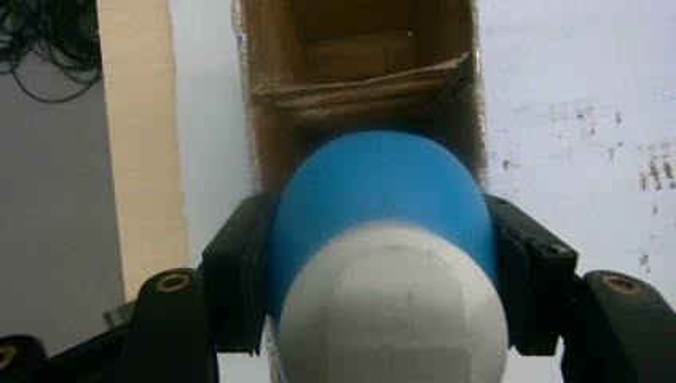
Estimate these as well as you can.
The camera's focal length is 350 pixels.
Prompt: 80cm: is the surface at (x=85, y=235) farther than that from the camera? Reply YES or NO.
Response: YES.

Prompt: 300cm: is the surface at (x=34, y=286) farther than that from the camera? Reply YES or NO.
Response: NO.

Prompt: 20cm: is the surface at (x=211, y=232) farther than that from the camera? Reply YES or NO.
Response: YES.

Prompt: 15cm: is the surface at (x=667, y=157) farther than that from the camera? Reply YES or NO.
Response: YES.

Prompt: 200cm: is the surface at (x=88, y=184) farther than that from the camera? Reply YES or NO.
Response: NO.

